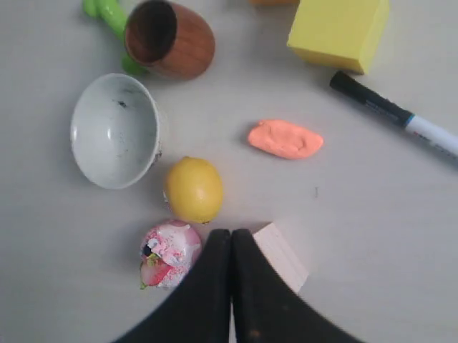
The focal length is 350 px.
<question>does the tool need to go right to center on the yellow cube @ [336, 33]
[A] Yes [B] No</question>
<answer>[A] Yes</answer>
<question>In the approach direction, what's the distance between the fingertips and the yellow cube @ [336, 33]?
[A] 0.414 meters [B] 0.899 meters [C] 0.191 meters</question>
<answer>[C] 0.191 meters</answer>
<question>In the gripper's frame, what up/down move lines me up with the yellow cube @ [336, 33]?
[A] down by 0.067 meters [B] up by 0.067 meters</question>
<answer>[B] up by 0.067 meters</answer>
